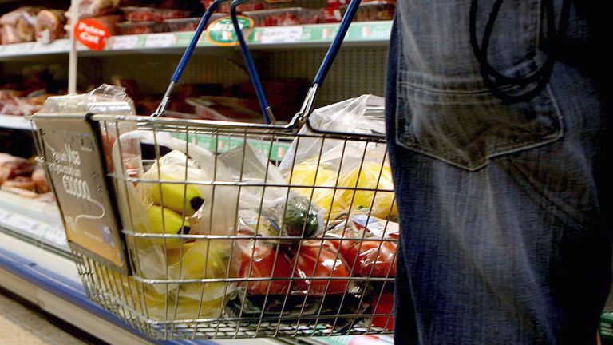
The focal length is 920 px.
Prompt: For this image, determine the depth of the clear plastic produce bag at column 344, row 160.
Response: 113.2 centimetres

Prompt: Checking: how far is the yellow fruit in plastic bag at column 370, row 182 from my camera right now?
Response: 109.2 centimetres

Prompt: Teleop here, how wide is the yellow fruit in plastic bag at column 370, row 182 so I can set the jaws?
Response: 7.6 centimetres

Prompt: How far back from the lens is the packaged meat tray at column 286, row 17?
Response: 194.8 centimetres

